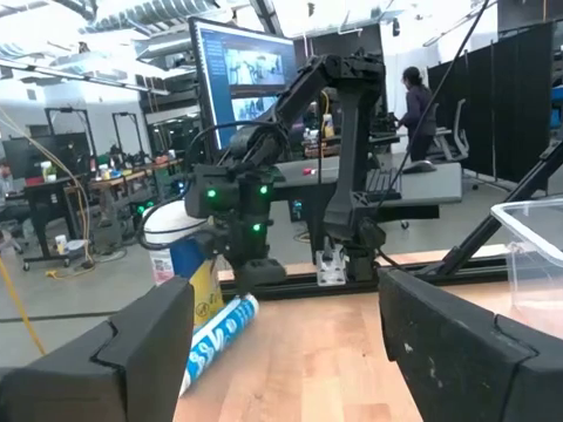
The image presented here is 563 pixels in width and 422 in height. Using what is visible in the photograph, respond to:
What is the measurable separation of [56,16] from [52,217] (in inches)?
90.94

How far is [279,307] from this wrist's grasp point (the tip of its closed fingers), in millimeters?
586

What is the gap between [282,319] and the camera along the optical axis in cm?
63.7

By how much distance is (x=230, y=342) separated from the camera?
57.8 cm

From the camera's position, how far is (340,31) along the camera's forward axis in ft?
17.972

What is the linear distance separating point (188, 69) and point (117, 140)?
1.458 metres

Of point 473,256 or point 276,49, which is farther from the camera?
point 276,49

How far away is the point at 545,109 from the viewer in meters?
3.619

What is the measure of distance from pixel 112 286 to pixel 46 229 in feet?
5.156

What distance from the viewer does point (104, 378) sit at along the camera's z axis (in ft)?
0.173

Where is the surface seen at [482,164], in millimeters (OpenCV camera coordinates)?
(2273, -526, 4525)

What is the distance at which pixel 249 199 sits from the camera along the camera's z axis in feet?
1.814

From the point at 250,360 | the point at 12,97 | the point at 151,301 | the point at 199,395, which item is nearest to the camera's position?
the point at 151,301

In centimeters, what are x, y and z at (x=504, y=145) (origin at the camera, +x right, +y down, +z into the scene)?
(228.9, -67.0, 411.5)

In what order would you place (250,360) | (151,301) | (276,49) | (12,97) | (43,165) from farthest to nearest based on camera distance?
1. (12,97)
2. (43,165)
3. (276,49)
4. (250,360)
5. (151,301)

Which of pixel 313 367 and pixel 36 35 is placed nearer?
pixel 313 367

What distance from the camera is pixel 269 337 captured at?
0.587 metres

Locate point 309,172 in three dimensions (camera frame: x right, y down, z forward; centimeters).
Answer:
(8.7, -12.6, 127.7)

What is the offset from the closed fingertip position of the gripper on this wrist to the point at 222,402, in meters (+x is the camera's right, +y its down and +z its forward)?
(-0.073, 0.212, 0.341)

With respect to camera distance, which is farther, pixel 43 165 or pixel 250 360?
pixel 43 165

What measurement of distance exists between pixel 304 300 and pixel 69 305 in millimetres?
2901

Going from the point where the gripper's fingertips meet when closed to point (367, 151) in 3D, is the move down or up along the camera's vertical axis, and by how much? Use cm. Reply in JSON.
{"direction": "up", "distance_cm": 12.3}

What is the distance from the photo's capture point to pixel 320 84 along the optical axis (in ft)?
1.981

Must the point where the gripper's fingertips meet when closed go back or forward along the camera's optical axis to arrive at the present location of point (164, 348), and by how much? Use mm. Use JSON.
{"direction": "back", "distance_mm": 33}

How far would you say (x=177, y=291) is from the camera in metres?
0.088

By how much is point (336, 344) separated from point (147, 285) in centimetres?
292.8

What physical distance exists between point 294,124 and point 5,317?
3.285 metres
